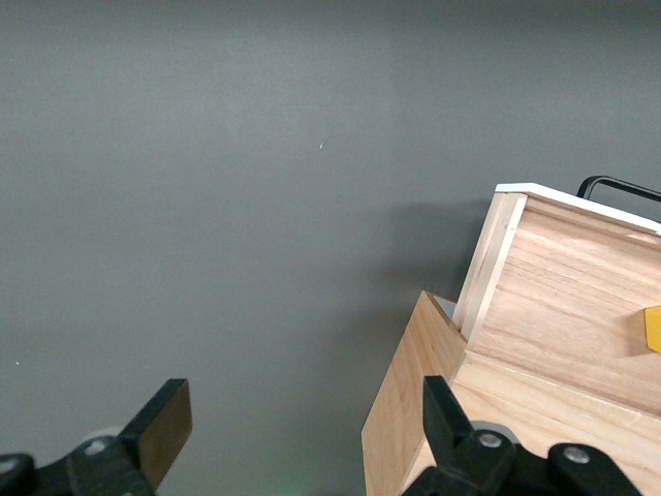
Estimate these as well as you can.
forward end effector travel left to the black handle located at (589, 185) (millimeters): 272
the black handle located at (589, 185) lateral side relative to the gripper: right
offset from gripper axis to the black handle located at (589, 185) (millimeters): right by 283 / up by 111
